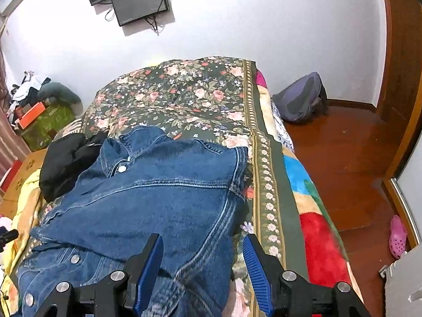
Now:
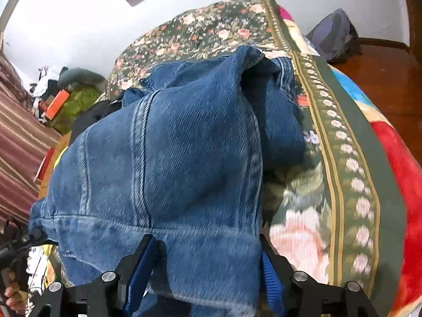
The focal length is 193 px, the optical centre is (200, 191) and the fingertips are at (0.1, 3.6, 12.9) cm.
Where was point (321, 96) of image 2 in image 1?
[266, 189]
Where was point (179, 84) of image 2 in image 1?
[154, 155]
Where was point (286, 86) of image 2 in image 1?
[237, 180]
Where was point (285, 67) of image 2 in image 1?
[240, 160]
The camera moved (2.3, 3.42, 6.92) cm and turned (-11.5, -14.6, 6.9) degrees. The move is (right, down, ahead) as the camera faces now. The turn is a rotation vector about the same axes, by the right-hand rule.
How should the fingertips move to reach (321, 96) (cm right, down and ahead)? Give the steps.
Same point in image 1: (266, 189)
Lens distortion: too large to triangulate
Depth by eye ≈ 16.2 cm
Right of the camera ≈ 13.4 cm
Down from the camera ≈ -10.5 cm
Offset = (right, down, depth) - fingertips = (13.4, -10.5, 16.2) - (0.1, 3.6, 12.9) = (13.3, -14.1, 3.3) cm
Between the fingers? no
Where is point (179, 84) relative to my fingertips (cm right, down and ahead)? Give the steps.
Same point in image 1: (154, 155)
Lens distortion: too large to triangulate
Depth by eye ≈ 25.2 cm
Right of the camera ≈ -3.2 cm
Down from the camera ≈ -15.9 cm
Offset = (right, down, depth) - fingertips = (-3.2, -15.9, 25.2) - (0.1, 3.6, 12.9) = (-3.3, -19.5, 12.3) cm
Between the fingers? no
